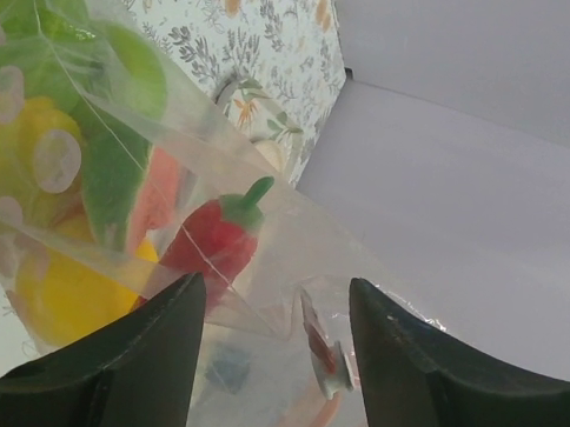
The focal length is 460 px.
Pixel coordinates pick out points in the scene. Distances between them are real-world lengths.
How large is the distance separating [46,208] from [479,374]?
199 mm

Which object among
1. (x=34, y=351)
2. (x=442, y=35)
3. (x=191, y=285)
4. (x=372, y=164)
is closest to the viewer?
(x=191, y=285)

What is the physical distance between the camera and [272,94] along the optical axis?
2.142 ft

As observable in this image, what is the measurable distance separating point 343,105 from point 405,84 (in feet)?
0.438

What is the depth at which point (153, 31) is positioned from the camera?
390 mm

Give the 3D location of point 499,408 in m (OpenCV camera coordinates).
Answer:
(0.022, 0.020, 0.045)

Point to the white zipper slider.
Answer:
(326, 355)

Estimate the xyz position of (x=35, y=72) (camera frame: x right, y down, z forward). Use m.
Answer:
(-0.118, -0.067, 0.218)

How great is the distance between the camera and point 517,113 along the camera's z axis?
84.0 cm

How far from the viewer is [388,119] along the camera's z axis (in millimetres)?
952

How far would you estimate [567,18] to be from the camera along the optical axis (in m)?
0.590

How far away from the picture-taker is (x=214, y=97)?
51.5 centimetres

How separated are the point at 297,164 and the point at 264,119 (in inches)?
8.79

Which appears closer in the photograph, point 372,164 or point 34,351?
point 34,351

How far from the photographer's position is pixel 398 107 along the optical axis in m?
0.954

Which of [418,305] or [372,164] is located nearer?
[418,305]

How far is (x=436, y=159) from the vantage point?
912mm

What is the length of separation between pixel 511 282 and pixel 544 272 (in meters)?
0.059
